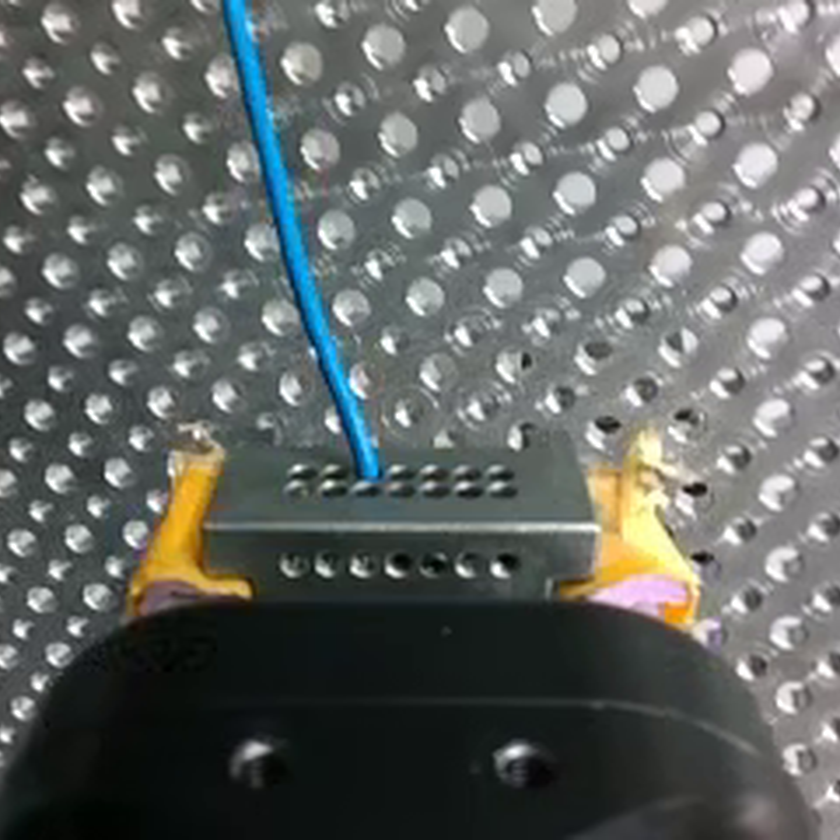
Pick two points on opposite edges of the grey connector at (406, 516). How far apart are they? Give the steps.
Physical span ≈ 4.3 cm
Edge pixels: (204, 516), (596, 516)
Apparent span = 596 - 204 = 392 px
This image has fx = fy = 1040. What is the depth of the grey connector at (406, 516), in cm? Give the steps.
Depth = focal length * physical span / apparent span = 1040 * 4.3 / 392 = 11.4 cm
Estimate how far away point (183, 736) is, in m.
0.075
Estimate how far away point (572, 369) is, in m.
0.263
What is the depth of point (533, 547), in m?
0.113
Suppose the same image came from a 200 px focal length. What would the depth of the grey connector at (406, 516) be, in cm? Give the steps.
Depth = focal length * physical span / apparent span = 200 * 4.3 / 392 = 2.2 cm
